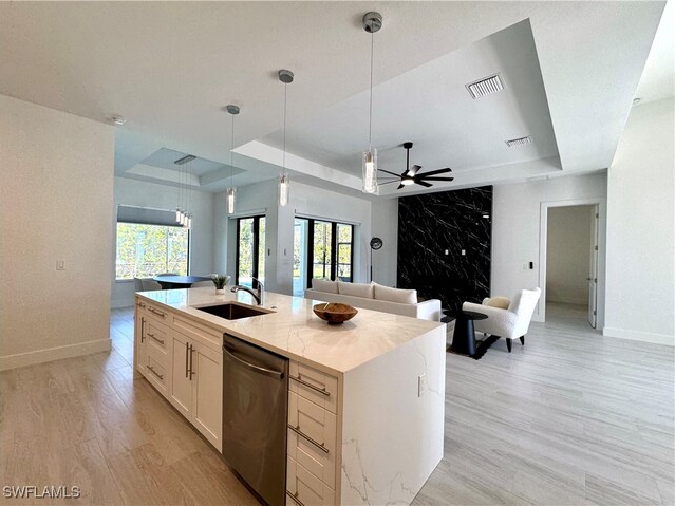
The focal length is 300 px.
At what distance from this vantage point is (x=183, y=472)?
1.74m

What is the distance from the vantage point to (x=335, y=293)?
468 cm

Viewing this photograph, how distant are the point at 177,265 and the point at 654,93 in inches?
368

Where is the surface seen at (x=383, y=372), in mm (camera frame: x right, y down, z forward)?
(210, 541, 1363)

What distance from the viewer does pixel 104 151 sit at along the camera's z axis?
361cm

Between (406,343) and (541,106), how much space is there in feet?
11.6

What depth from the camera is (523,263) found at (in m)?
6.06

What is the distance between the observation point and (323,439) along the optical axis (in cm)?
123

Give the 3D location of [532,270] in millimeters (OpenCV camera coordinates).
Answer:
(3854, 357, 5945)

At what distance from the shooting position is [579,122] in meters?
3.31

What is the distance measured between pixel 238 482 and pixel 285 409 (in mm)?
739

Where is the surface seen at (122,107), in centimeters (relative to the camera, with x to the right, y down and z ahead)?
(-221, -150, 309)

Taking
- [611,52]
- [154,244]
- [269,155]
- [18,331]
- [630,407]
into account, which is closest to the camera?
[611,52]

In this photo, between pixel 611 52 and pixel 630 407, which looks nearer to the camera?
pixel 611 52

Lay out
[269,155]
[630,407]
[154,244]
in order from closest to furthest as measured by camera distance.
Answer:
[630,407], [269,155], [154,244]

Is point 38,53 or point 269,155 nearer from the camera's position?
point 38,53

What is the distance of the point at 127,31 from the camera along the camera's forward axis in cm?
202

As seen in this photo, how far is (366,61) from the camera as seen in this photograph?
2306 millimetres

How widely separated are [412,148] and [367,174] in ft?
9.75

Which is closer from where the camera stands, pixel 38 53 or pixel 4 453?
pixel 4 453

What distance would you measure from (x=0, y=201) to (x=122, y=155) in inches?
97.7

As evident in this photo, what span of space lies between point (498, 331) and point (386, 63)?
347 centimetres

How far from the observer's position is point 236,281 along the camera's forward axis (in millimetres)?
7409
